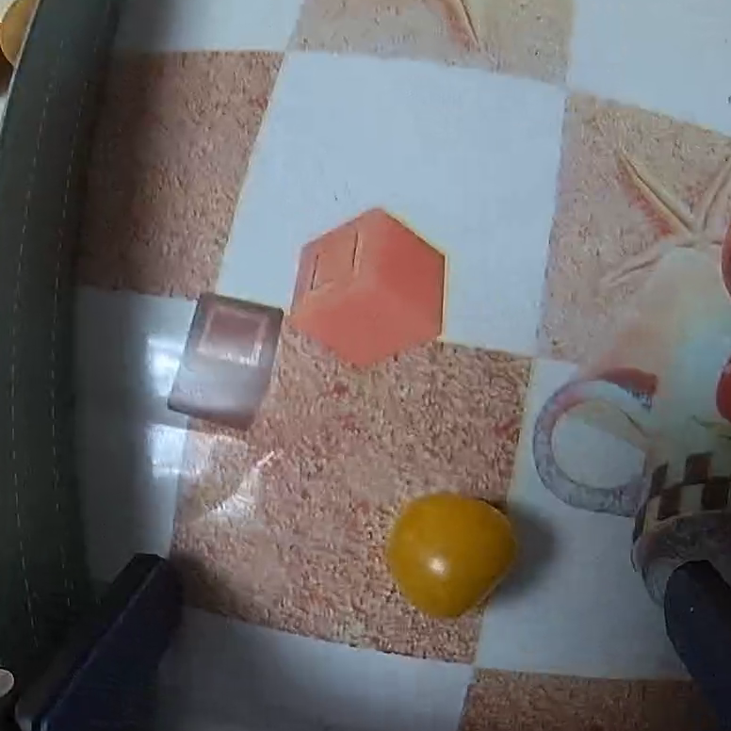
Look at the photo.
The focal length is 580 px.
Q: If one arm comes in from the left edge of the photo and another from the right, which arm is farther from the tray near 29,279, left or right?
A: Right.
Q: Nudging the tray near 29,279 so it sits further from the image's vertical centre line means moving it which way, left or right?
A: Left.
